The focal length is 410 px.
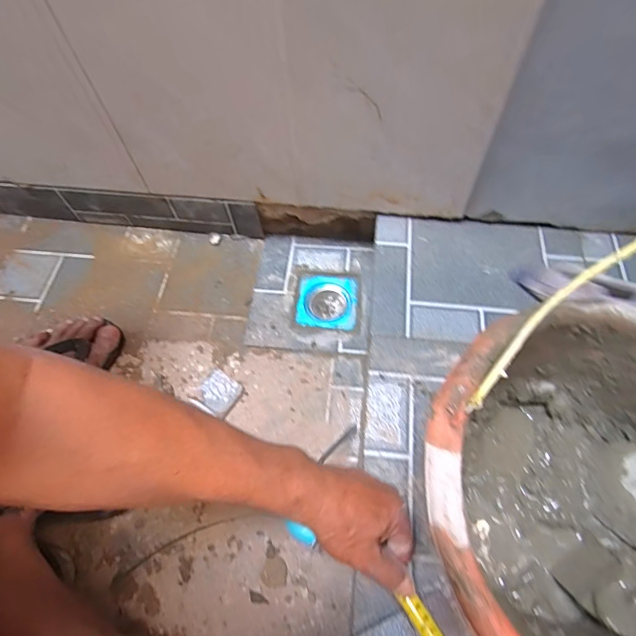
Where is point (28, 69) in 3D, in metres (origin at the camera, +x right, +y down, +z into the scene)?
(-0.390, -0.334, 0.557)

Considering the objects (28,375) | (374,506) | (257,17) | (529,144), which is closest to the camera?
(28,375)

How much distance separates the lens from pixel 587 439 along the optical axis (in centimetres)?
42.1

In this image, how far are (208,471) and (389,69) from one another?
448 mm

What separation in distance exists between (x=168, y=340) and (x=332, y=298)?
0.282m

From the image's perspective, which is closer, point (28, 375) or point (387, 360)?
point (28, 375)

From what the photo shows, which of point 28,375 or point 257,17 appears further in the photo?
point 257,17

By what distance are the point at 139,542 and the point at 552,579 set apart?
46.8cm

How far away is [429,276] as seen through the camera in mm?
602

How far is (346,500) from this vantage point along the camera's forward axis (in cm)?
35.4

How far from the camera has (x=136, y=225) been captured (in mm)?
762

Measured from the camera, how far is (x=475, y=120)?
0.498 meters

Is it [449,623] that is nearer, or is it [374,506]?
[374,506]

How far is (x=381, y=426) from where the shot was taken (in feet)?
1.640

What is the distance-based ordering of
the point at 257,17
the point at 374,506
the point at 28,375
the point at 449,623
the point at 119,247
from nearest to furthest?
1. the point at 28,375
2. the point at 374,506
3. the point at 449,623
4. the point at 257,17
5. the point at 119,247

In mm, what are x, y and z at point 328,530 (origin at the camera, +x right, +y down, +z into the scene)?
(9, 180, 347)

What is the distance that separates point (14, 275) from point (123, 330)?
24.0cm

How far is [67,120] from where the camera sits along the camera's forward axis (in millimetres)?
607

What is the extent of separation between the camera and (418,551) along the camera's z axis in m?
0.435

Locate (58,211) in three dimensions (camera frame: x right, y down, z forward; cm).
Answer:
(-47.7, -19.7, 76.0)

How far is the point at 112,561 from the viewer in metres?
0.510

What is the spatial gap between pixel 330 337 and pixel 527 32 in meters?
0.440

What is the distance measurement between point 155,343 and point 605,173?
69.4 centimetres
